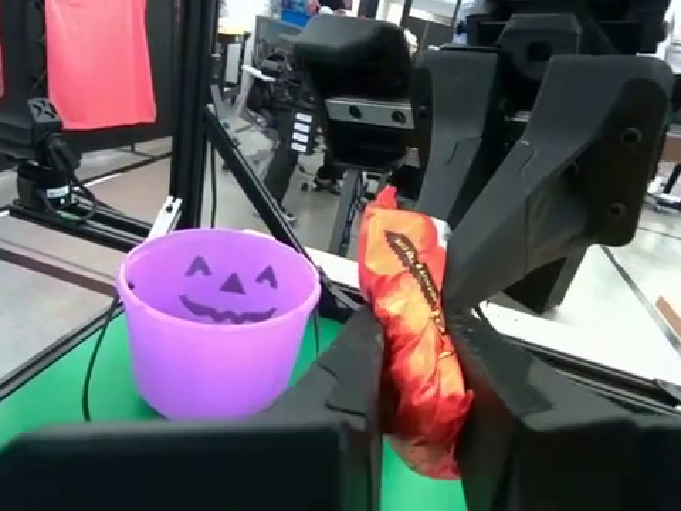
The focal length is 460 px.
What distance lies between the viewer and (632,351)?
0.687m

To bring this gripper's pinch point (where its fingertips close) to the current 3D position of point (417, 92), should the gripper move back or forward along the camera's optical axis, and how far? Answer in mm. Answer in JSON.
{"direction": "forward", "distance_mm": 40}

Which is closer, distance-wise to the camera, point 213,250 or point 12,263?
point 213,250

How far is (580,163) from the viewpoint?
0.129 metres

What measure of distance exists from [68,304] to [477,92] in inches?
84.72

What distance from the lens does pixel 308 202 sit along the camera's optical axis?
3.170 m

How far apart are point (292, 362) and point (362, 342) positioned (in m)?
0.371

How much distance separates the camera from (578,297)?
275.2 cm

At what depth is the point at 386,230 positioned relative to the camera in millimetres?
102

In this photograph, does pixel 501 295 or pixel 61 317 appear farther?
pixel 501 295

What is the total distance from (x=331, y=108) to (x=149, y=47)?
3908 millimetres

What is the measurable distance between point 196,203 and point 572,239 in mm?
541

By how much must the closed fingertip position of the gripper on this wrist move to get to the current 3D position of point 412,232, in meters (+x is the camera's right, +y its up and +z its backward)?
(0.000, 0.023, 0.007)

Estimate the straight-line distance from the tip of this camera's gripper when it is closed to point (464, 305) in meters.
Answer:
0.016

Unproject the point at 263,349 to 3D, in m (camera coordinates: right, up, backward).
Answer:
(-0.062, -0.077, -0.378)

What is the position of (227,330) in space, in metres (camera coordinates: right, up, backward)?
(-0.084, -0.056, -0.351)

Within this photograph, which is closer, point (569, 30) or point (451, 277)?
point (451, 277)

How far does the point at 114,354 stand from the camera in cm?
49.2

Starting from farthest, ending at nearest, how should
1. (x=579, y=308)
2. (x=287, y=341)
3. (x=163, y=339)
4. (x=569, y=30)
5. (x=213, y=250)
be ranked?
(x=579, y=308), (x=213, y=250), (x=287, y=341), (x=163, y=339), (x=569, y=30)

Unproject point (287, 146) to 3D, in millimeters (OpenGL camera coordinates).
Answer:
(-254, 525, -2241)

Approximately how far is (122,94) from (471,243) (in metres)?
3.823

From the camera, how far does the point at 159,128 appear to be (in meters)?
3.750

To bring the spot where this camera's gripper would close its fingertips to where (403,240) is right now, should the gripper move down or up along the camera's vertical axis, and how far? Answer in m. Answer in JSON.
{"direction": "up", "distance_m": 0.021}

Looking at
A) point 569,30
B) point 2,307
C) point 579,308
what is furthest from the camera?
point 579,308

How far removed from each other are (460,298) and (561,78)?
0.065 meters

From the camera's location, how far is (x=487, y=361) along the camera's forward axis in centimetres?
7.4

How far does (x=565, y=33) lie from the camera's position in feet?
0.423
